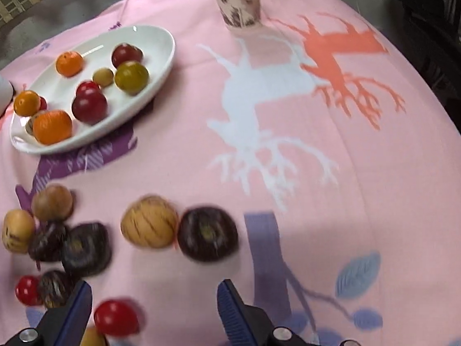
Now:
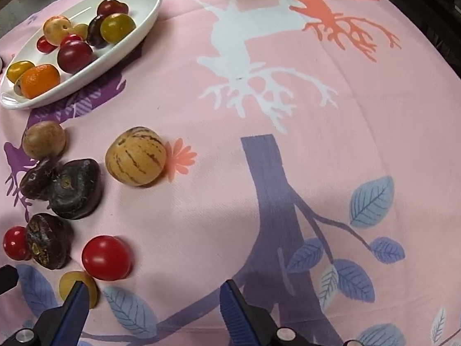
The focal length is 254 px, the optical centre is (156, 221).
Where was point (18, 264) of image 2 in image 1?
[29, 310]
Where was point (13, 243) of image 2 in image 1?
[26, 292]
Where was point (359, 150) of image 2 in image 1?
[352, 226]
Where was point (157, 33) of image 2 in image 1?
[169, 85]
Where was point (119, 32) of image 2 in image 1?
[133, 82]
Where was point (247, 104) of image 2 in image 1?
[252, 179]
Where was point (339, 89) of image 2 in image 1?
[341, 163]
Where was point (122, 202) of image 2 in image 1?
[132, 265]
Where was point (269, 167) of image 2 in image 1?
[267, 243]
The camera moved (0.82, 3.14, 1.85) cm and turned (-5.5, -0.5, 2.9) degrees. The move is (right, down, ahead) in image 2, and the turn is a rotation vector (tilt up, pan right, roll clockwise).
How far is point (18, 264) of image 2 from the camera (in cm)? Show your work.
In image 1: (29, 310)
Lens distortion: too large to triangulate
Depth by eye ~ 21.4 cm
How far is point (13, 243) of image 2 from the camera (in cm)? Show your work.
In image 1: (26, 292)
Lens distortion: too large to triangulate
Depth by eye ~ 19.2 cm
